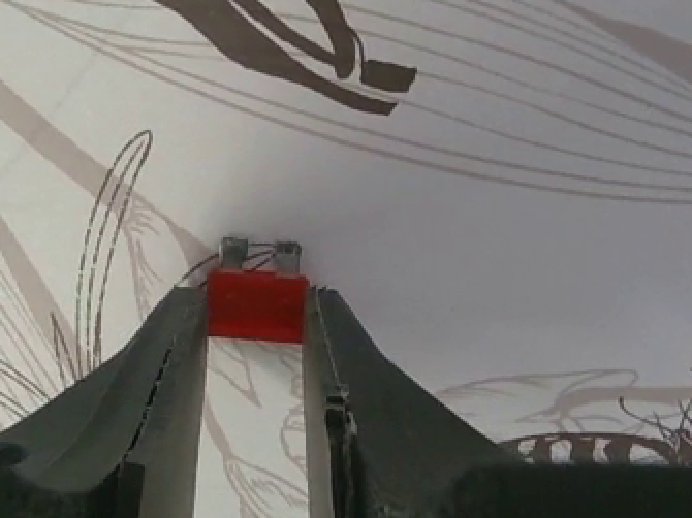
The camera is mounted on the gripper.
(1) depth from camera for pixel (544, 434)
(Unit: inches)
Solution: 6.6 inches
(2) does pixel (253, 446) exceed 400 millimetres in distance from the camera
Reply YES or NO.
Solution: NO
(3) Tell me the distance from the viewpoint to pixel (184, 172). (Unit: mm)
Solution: 142 millimetres
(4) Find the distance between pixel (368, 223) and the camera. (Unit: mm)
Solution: 149 millimetres
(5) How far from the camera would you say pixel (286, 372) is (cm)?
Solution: 15.8 centimetres
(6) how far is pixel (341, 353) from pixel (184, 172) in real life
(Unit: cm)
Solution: 5.2 centimetres
